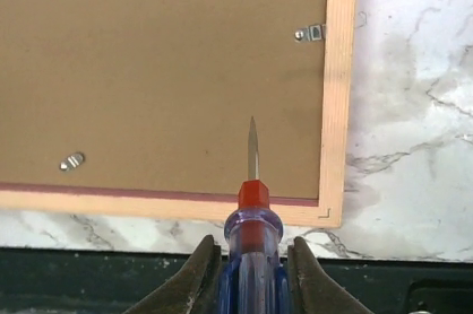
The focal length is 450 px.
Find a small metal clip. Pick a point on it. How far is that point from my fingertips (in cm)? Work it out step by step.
Where the fingertips would meet: at (264, 248), depth ≈ 14.9 cm
Small metal clip: at (309, 34), depth ≈ 25.0 cm
Forward = object depth - fingertip depth = 25.0 - 14.9 = 10.1 cm
Right of the fingertips ≈ 2.1 cm
Down from the fingertips ≈ -10.8 cm
Total distance = √(forward² + right² + down²) = √(10.1² + 2.1² + (-10.8)²) = 14.9 cm
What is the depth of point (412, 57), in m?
0.26
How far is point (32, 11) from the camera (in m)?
0.26
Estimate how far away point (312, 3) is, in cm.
24.4
